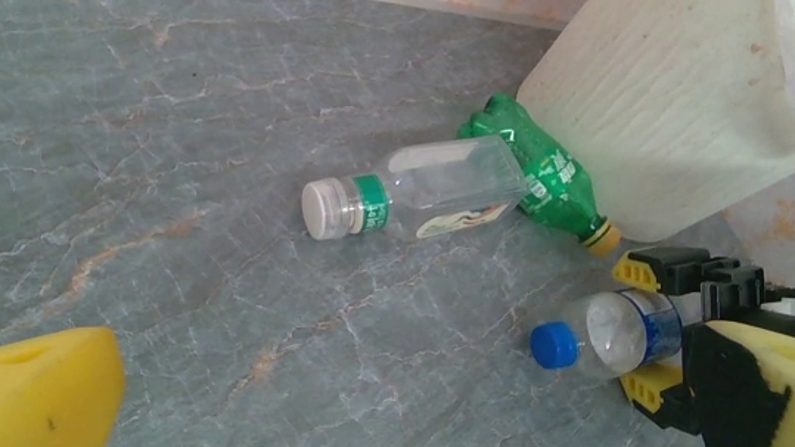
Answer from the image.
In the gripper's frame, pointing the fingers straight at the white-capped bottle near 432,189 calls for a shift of 0.9 inches right and 5.4 inches down.
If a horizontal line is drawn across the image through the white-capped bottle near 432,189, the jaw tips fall below it.
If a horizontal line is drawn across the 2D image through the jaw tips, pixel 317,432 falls below it.
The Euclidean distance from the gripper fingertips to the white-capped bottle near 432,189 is 12.4 inches.
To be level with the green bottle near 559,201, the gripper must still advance 13.2 inches.
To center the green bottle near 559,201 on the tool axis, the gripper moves 5.0 inches right and 7.0 inches down.
